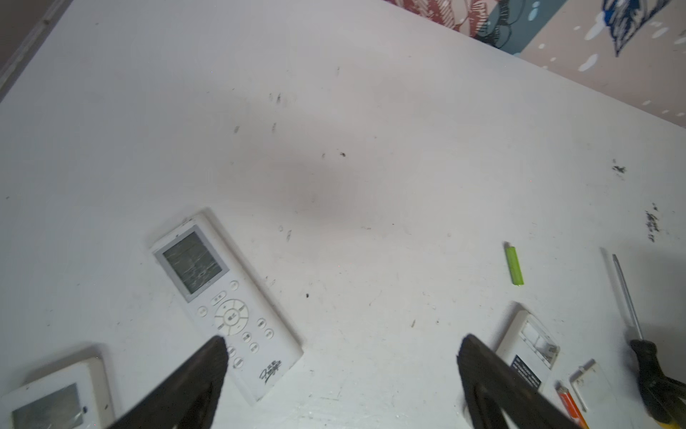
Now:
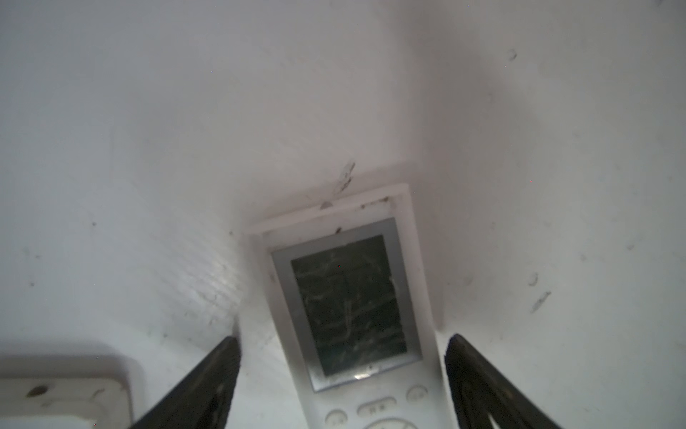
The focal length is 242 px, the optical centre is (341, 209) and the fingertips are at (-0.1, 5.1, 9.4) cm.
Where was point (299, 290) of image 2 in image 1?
[169, 263]
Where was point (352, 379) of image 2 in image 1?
[202, 290]
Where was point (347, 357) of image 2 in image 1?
[197, 281]
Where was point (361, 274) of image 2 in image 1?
[191, 247]
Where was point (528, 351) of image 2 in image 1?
[295, 258]
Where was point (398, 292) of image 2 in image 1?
[208, 248]
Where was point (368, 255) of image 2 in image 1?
[192, 240]
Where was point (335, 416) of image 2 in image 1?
[200, 309]
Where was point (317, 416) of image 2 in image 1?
[192, 313]
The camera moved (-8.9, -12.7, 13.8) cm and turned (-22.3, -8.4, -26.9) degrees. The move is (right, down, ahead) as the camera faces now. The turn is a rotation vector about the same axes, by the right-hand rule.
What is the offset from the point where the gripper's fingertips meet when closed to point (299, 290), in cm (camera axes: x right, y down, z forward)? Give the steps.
Match in image 1: (169, 263)
Lens distortion: small
Corrected for the turn = (169, 263) rotated by (22.3, 8.4, 26.9) degrees = (226, 97)
Parallax in y = 97 − 290 = -193 px
Pixels from centre = 97 − 209 = -112 px
Depth = (focal length × move down − pixels from centre × move ahead) / parallax = (242 × (-12.7) − (-112) × 13.8) / (-193) = (-3073.4 − (-1545.6)) / (-193) = -1527.8 / (-193) = 7.9 cm
Right of the camera = (x − centre x) × depth / focal length = (299 − 341) × 7.9 / 242 = -1.4 cm
Down from the camera = (y − centre y) × depth / focal length = (290 − 209) × 7.9 / 242 = 2.6 cm
From the fingertips = (right, down, depth) − fingertips = (-1.4, 2.6, 7.9) − (-0.1, 5.1, 9.4) = (-1.3, -2.5, -1.5) cm
Between the fingers? no
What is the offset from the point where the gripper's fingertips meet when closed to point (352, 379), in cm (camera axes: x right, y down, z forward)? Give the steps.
Match in image 1: (202, 290)
Lens distortion: small
Corrected for the turn = (202, 290) rotated by (22.3, 8.4, 26.9) degrees = (247, 136)
Parallax in y = 136 − 379 = -243 px
Pixels from centre = 136 − 209 = -73 px
Depth = (focal length × move down − pixels from centre × move ahead) / parallax = (242 × (-12.7) − (-73) × 13.8) / (-243) = (-3073.4 − (-1007.4)) / (-243) = -2066 / (-243) = 8.5 cm
Right of the camera ≈ 0.4 cm
Down from the camera ≈ 5.6 cm
From the fingertips = (right, down, depth) − fingertips = (0.4, 5.6, 8.5) − (-0.1, 5.1, 9.4) = (0.5, 0.5, -0.9) cm
Between the fingers? yes
